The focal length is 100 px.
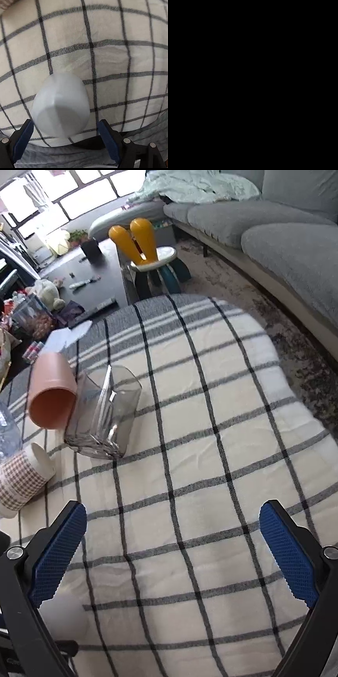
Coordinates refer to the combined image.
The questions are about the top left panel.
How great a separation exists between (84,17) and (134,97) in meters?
0.143

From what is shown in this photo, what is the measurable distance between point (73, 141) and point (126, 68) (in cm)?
17.7

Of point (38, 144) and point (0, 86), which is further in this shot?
point (38, 144)

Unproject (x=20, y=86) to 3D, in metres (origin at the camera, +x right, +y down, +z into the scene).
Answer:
(-0.093, 0.001, 0.125)

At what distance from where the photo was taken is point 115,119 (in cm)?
17.2

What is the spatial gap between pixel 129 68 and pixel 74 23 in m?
0.095

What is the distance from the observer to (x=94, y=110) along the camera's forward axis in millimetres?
157

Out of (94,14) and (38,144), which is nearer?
(94,14)

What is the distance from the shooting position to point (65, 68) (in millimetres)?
125

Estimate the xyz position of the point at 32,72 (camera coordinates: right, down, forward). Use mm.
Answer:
(-68, -17, 120)

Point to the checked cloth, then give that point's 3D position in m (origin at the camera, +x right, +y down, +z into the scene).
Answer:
(115, 52), at (0.043, -0.041, 0.124)

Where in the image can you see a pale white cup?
(61,105)

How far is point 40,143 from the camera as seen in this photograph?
0.184m

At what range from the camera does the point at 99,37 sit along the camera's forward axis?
0.372 ft

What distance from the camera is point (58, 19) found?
0.323 ft

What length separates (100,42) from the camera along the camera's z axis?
0.116 m

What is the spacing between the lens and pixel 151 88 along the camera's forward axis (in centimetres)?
15.4

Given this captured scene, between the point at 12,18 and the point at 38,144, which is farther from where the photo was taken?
the point at 38,144

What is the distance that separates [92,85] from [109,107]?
0.051 meters
